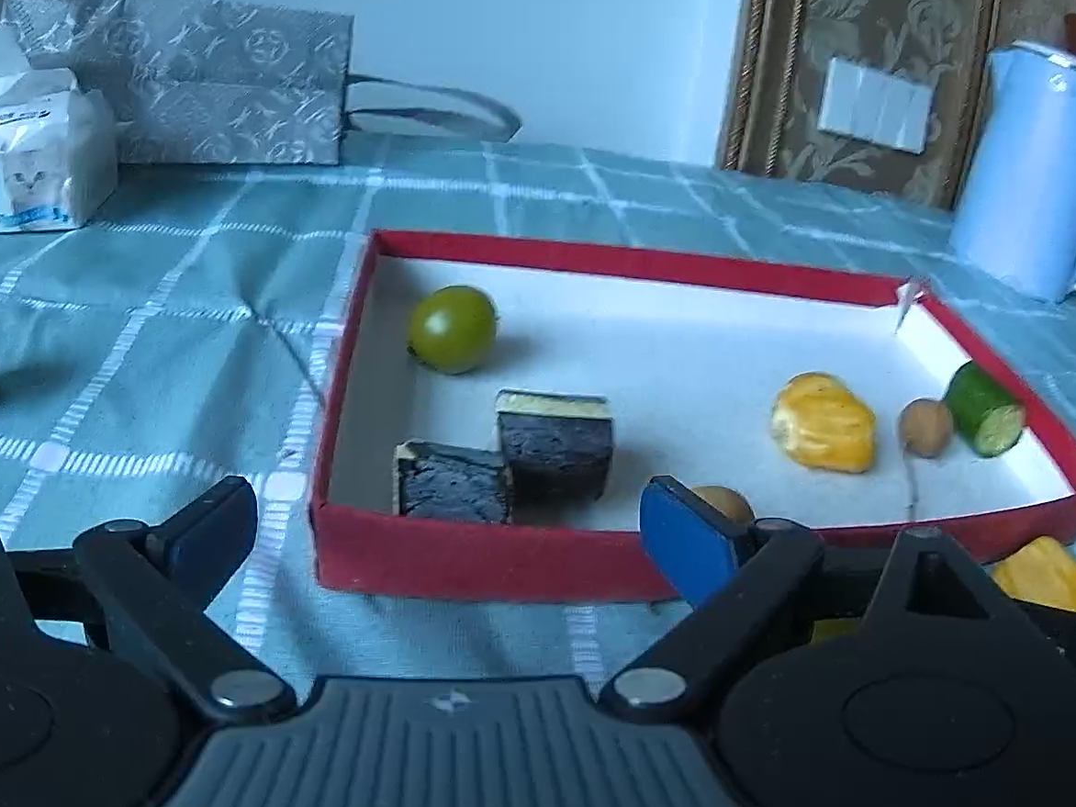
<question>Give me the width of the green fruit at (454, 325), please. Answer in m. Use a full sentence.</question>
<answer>The width across the green fruit at (454, 325) works out to 0.033 m.</answer>
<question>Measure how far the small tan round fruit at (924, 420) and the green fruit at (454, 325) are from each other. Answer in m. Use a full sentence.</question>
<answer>The distance separating the small tan round fruit at (924, 420) and the green fruit at (454, 325) is roughly 0.208 m.</answer>
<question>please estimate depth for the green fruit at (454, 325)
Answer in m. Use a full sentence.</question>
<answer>The camera depth at the green fruit at (454, 325) is 0.265 m.</answer>
